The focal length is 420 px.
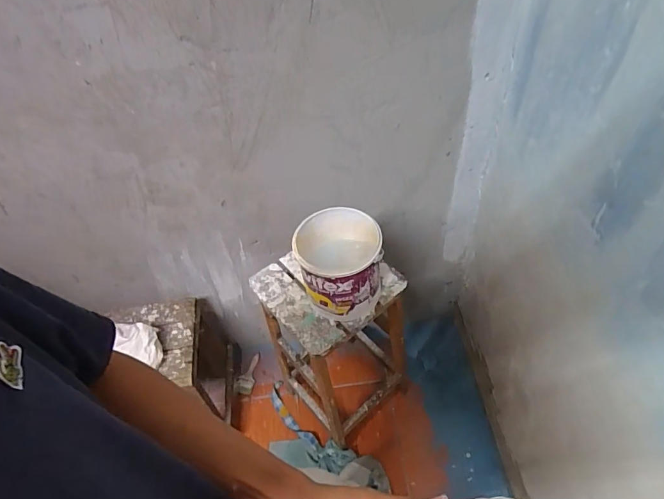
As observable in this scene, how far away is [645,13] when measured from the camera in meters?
0.544

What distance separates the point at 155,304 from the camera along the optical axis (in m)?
1.328

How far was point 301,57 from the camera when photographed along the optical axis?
0.862m

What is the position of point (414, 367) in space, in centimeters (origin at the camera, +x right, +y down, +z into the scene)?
(30.4, 43.7, 153.8)

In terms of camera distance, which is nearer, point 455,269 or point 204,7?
point 204,7

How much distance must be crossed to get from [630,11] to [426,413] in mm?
1260

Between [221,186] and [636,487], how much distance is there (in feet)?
3.443

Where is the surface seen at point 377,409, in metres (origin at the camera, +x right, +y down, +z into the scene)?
(0.164, 0.580, 1.507)

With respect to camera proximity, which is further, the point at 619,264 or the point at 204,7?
the point at 204,7

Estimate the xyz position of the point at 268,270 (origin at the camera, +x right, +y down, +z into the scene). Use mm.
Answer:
(-163, 54, 1081)

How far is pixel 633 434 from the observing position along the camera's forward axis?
2.157ft

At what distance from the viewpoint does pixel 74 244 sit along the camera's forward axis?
121.4 centimetres

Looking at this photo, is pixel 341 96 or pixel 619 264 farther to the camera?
pixel 341 96

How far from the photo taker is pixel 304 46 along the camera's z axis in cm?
84.1

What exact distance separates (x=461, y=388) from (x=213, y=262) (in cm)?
94.2

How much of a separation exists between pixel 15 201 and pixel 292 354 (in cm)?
81.6

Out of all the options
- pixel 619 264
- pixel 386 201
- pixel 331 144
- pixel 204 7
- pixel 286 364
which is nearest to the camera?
pixel 619 264

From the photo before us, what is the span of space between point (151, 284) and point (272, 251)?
1.325 ft

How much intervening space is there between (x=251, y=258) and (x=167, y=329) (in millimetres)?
323

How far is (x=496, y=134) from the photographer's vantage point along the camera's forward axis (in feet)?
3.368

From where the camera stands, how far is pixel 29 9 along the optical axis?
0.835m

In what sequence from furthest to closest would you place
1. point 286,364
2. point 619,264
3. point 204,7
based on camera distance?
point 286,364 → point 204,7 → point 619,264

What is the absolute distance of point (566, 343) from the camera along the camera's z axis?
0.814m
